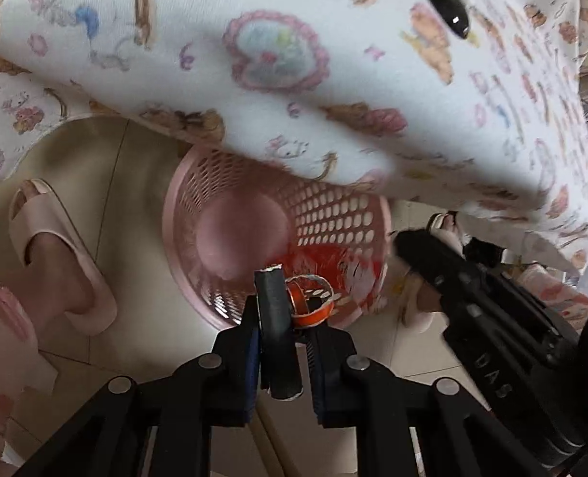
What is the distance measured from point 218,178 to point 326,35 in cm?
33.4

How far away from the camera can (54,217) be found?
340 mm

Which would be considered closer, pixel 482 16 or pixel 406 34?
pixel 406 34

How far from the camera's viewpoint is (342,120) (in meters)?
0.11

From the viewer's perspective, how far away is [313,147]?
0.13m

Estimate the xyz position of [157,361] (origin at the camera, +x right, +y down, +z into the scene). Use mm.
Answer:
(-222, 206, 423)

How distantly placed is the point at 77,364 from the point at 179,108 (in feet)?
1.63

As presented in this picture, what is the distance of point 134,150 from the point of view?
16.75 inches

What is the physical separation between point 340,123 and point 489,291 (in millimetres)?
126

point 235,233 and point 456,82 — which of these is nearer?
point 456,82

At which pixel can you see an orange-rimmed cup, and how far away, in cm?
[310, 300], 10.9 cm

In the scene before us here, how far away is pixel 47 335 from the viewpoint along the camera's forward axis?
350 mm

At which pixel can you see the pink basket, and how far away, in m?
[236, 206], 0.476 m

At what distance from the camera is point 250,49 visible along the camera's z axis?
72 millimetres

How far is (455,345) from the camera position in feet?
0.32

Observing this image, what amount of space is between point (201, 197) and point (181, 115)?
1.004ft

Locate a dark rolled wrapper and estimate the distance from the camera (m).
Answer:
[277,331], 0.096 m

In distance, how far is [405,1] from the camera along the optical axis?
0.292ft

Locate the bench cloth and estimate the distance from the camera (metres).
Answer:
[236,52], 0.073 metres

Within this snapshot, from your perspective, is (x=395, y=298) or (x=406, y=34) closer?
(x=406, y=34)

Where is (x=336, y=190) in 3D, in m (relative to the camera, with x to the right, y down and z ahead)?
(0.057, -0.064, 0.388)
